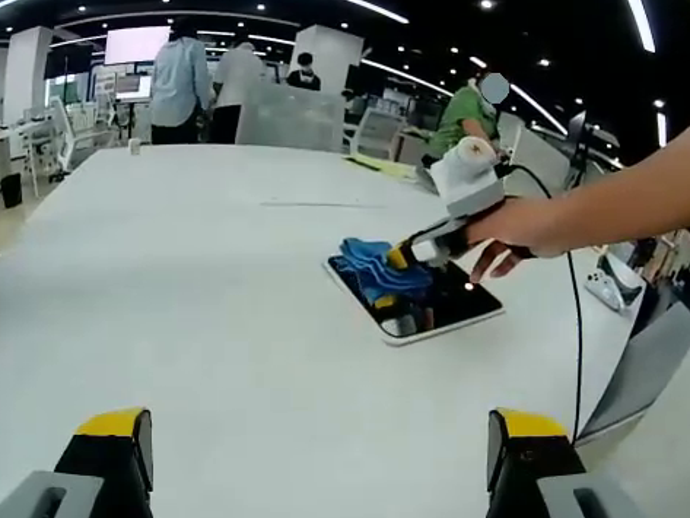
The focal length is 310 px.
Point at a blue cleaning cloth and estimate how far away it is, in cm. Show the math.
Pixel: (362, 257)
Edge pixels: (341, 245), (415, 298)
Apparent span = √((415 − 341)² + (298 − 245)²) = 91 px
Real span ≈ 12.4 cm
Distance = focal length × real span / apparent span = 310 × 12.4 / 91 = 42.2 cm
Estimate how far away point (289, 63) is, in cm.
507.6
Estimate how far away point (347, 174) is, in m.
0.897
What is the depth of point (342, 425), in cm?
21.9
